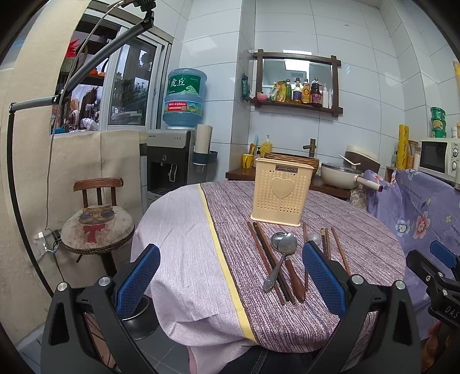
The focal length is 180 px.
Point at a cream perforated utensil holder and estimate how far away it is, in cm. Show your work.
Pixel: (280, 193)
Opposite edges: (254, 188), (306, 196)
Size in the image = sqrt((306 - 254)^2 + (196 - 188)^2) = 53 px
Physical size ≈ 12.8 cm
Distance = focal length * physical size / size in the image = 180 * 12.8 / 53 = 43.5 cm
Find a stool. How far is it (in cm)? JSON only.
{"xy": [98, 227], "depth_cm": 48.5}
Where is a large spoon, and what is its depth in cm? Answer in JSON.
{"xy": [283, 244], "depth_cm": 31.0}
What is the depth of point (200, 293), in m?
0.206
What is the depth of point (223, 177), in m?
1.196
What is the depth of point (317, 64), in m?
1.068
